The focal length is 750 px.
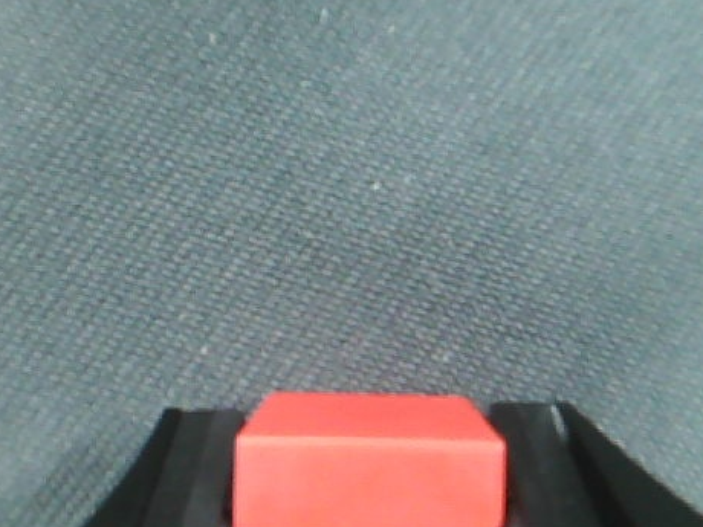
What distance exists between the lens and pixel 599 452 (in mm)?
95

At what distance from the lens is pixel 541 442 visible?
100 millimetres

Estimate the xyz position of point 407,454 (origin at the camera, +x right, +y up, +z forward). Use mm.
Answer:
(7, -23, 93)

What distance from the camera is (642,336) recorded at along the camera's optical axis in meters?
0.140

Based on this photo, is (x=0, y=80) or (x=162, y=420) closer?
(x=162, y=420)

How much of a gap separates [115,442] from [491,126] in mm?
88

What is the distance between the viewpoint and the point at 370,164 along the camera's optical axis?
13.8cm

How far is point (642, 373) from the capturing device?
14.0 cm

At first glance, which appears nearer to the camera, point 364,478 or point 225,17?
point 364,478

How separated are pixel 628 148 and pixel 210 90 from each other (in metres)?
0.078

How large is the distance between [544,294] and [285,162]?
0.053 metres

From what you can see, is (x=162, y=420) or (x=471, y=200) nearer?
(x=162, y=420)

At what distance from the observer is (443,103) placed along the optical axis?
0.456ft

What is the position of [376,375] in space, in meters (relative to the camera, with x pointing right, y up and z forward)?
(0.005, -0.020, 0.136)

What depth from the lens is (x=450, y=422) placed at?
0.103 meters

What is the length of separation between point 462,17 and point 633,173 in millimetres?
43

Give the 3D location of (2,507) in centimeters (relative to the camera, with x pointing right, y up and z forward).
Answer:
(-5.9, -4.1, 13.0)

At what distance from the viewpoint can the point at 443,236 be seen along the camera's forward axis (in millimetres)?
138

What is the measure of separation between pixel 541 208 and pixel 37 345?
93 mm

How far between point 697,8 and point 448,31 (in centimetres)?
4.8

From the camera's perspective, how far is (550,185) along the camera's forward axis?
140mm
